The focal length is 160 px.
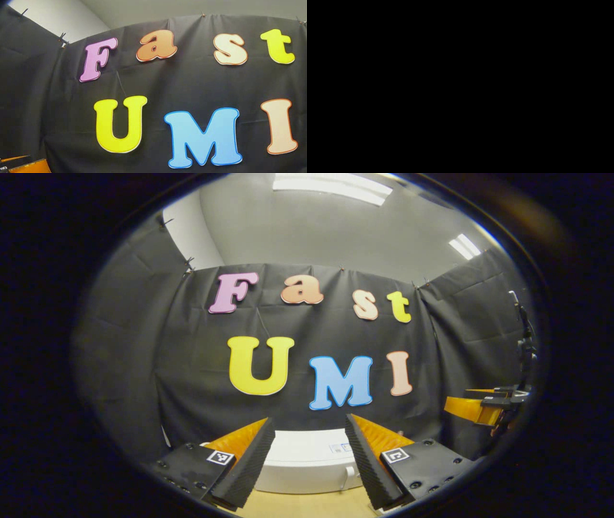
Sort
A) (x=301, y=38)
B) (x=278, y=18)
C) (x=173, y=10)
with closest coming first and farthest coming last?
(x=301, y=38) → (x=278, y=18) → (x=173, y=10)

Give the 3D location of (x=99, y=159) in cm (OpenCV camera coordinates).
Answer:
(-31.7, 40.6, 74.2)

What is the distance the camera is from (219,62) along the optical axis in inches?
28.65

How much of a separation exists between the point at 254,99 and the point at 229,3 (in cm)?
142.2

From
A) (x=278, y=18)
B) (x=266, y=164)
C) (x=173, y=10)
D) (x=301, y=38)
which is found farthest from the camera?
(x=173, y=10)

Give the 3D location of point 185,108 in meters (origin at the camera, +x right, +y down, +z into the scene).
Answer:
(0.146, 0.110, 0.703)

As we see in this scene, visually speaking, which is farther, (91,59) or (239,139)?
(91,59)

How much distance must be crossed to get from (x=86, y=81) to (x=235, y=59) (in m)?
0.855

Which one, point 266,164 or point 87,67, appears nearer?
point 266,164

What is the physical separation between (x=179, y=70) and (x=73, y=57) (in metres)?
0.790

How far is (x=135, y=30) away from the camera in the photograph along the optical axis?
0.976 m

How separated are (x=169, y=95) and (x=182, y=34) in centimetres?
40.0

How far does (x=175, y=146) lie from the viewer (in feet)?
2.160

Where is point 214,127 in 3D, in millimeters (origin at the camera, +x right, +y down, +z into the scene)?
(262, 198, 633)

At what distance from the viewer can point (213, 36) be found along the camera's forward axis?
80.2 centimetres

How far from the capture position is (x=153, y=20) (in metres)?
0.967

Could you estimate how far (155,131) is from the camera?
709 mm

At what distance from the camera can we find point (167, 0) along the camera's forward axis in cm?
158.1

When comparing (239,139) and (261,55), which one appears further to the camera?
(261,55)

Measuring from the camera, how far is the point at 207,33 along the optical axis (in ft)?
2.702

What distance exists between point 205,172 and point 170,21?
0.952m

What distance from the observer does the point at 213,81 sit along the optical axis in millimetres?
709

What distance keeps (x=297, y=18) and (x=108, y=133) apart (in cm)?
145.6
